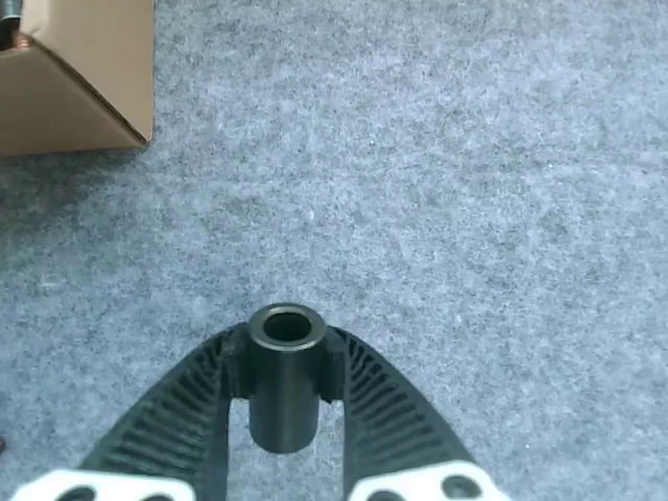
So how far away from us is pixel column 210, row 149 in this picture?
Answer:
17.2 cm
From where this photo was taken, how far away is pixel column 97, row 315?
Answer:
16.5 cm
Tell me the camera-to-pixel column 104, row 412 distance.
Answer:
15.9 cm
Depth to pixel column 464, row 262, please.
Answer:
16.2 cm
